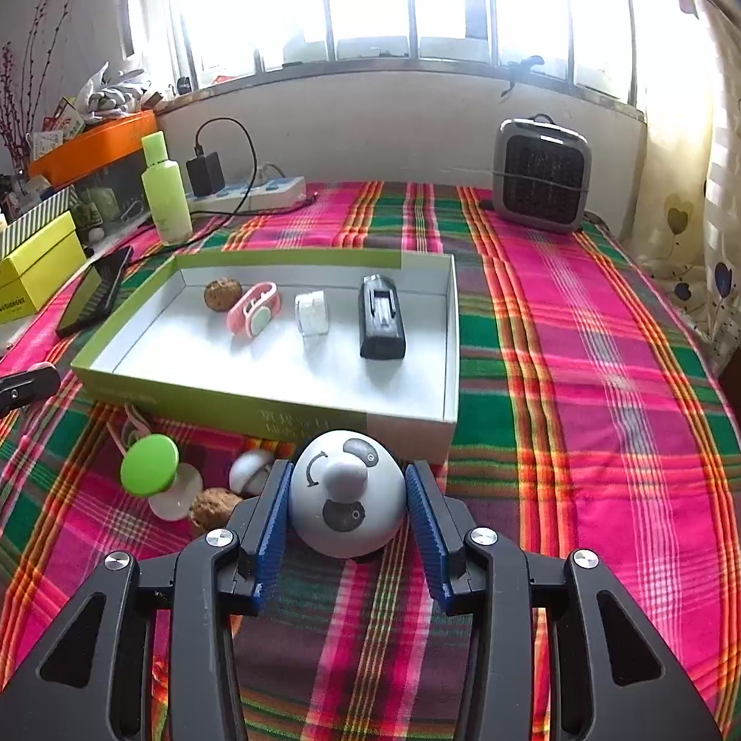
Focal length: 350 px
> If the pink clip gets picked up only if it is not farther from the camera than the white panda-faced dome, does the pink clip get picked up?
No.
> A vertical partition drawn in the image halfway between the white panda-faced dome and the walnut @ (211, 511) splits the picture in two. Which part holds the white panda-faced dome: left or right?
Right.
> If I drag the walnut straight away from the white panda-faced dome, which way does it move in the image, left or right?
Left.
